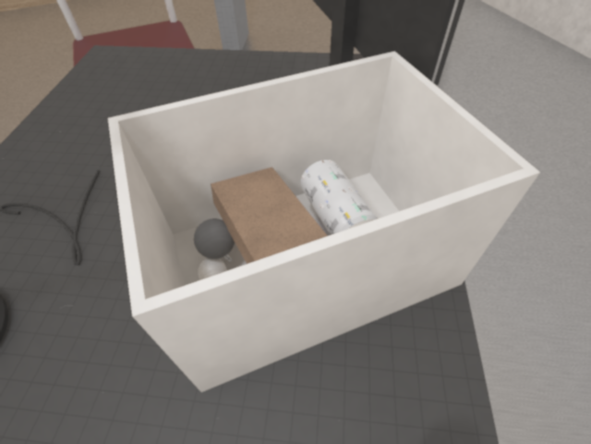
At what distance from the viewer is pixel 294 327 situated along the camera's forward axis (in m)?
0.39

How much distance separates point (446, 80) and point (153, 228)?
6.818ft

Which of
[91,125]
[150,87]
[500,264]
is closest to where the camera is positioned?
[91,125]

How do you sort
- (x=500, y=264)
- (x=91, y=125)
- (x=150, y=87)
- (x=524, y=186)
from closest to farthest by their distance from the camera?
1. (x=524, y=186)
2. (x=91, y=125)
3. (x=150, y=87)
4. (x=500, y=264)

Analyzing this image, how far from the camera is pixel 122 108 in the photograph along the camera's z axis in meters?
0.81

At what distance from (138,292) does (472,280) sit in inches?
48.21

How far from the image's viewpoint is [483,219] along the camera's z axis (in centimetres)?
37.4

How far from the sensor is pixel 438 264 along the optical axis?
41.9cm

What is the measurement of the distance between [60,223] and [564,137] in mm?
2048

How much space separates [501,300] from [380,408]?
3.203 feet

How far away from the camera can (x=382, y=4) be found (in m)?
0.54

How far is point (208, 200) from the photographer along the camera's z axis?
55.2cm

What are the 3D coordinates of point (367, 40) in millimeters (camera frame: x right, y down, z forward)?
(123, -311, 614)

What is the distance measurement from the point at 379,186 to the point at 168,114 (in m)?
0.37

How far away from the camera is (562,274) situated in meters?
1.25

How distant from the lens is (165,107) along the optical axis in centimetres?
42.2

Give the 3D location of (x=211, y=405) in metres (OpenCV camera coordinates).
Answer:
(-0.100, 0.217, 0.423)

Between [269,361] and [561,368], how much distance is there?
1055mm

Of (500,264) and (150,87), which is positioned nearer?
(150,87)

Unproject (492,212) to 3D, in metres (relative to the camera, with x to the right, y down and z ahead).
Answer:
(0.203, -0.010, 0.369)

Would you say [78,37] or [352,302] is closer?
[352,302]

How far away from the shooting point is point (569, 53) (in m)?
2.19
